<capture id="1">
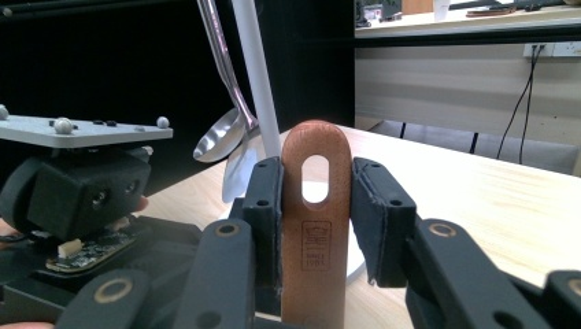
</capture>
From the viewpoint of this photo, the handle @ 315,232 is 9.7 cm away.
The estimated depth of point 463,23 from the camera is 118.7 cm.
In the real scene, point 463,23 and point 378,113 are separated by 63.6 cm, point to point.
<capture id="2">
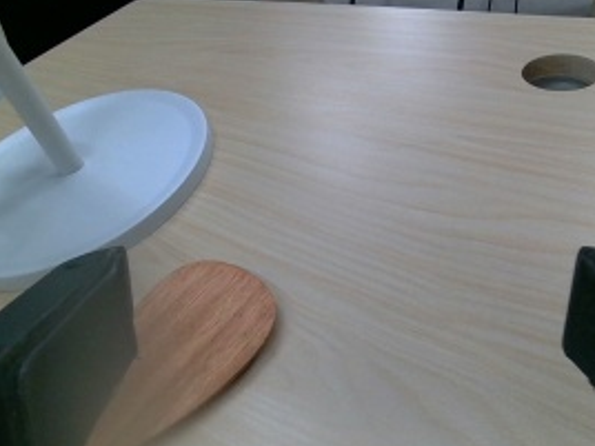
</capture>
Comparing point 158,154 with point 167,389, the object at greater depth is point 158,154.
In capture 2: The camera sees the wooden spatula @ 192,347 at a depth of 22.4 cm.
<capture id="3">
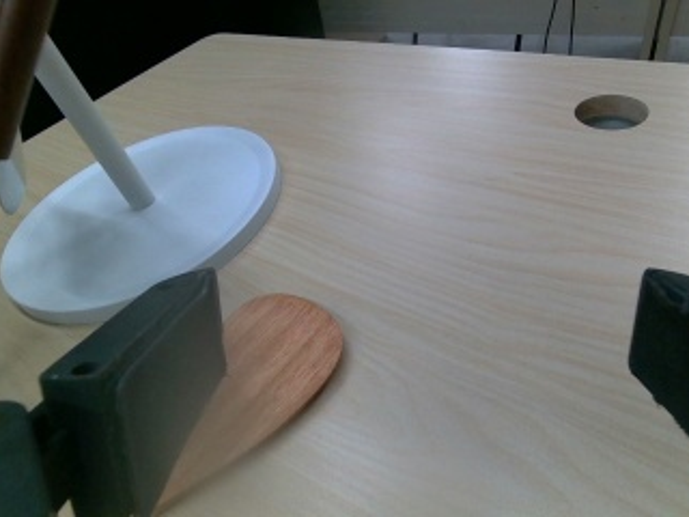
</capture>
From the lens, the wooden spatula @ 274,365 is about 23.4 cm away.
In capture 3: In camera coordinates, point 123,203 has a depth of 37.1 cm.
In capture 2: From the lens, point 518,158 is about 27.7 cm away.
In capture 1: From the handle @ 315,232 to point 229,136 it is 21.5 cm.
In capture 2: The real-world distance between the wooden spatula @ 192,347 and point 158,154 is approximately 16.7 cm.
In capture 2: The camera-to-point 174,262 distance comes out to 27.8 cm.
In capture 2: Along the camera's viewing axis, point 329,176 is 30.3 cm out.
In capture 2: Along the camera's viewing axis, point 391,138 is 31.6 cm out.
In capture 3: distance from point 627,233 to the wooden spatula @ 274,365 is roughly 20.0 cm
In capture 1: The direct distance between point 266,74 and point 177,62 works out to 62.1 cm.
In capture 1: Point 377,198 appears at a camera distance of 7.8 cm.
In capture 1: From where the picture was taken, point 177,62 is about 80.2 cm away.
